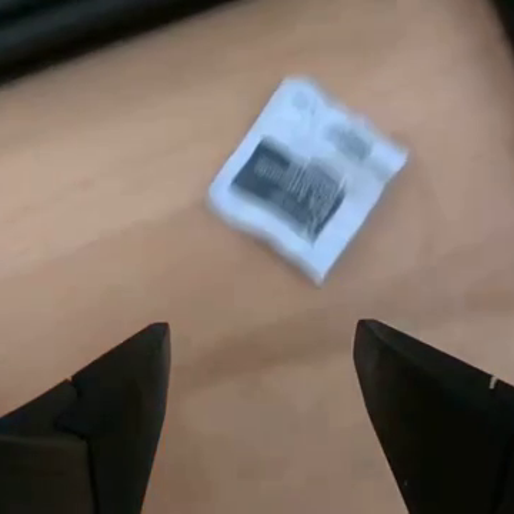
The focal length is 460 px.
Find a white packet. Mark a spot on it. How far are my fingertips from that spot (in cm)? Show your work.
Where the fingertips would meet: pixel (260, 338), depth ≈ 10.9 cm
White packet: pixel (307, 172), depth ≈ 16.0 cm
Ahead = object depth - fingertip depth = 16.0 - 10.9 = 5.1 cm
Right of the fingertips ≈ 2.1 cm
Down from the fingertips ≈ -4.9 cm
Distance = √(ahead² + right² + down²) = √(5.1² + 2.1² + (-4.9)²) = 7.4 cm
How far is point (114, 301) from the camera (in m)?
0.16
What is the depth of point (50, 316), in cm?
16.2
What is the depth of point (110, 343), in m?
0.16
